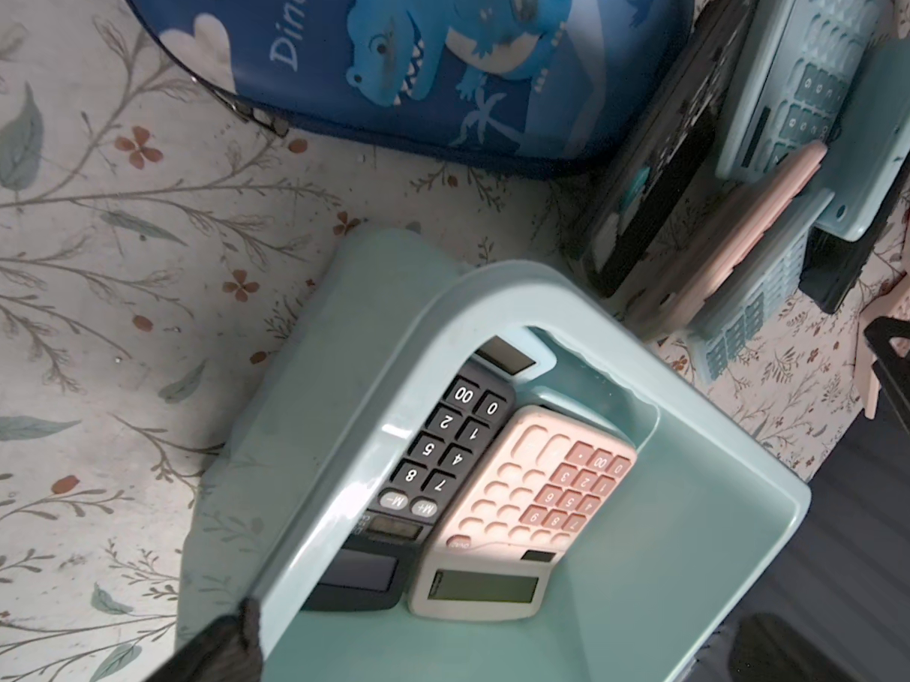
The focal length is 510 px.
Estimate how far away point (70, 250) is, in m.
0.197
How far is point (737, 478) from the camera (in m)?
0.310
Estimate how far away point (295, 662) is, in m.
0.229
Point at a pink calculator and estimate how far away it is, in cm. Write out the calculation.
Location: (557, 464)
Edges: (453, 619), (583, 422)
Span in the image = sqrt((583 - 453)^2 + (619 - 422)^2) = 236 px
Physical span ≈ 14.7 cm
Distance = focal length * physical span / span in the image = 510 * 14.7 / 236 = 31.8 cm
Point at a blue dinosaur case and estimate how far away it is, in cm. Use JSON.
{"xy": [477, 33], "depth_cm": 19.2}
